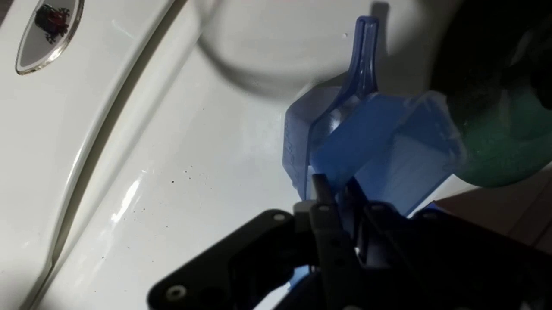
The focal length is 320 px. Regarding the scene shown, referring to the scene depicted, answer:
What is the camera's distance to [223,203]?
0.880 ft

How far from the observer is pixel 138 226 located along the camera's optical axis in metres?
0.252

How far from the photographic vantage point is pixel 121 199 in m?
0.242

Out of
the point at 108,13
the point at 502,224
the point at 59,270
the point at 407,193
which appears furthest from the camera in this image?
the point at 502,224

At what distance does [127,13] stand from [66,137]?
0.336 ft

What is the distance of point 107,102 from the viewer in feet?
0.761

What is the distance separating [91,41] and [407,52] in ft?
0.831

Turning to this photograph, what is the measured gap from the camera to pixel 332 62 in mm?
259

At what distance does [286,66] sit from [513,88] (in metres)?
0.230

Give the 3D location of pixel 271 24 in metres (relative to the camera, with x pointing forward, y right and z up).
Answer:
(0.235, -0.005, 0.099)

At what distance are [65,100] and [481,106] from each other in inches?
14.26

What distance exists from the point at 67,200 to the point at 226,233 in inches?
5.02

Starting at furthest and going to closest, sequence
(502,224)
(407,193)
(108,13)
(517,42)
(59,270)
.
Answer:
(502,224) > (517,42) > (59,270) > (108,13) > (407,193)

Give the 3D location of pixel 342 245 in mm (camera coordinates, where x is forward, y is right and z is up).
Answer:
(97, 20, -27)

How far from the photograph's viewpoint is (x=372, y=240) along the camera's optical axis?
118mm

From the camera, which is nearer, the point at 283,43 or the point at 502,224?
the point at 283,43

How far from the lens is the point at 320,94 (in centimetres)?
25.1

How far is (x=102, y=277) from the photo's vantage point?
0.841 ft

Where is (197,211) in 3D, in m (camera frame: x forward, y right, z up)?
(0.263, -0.067, -0.045)

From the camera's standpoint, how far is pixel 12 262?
0.256m

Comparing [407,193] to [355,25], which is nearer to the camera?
[407,193]

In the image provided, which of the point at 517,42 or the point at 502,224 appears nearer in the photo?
the point at 517,42

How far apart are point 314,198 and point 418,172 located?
6.1 cm
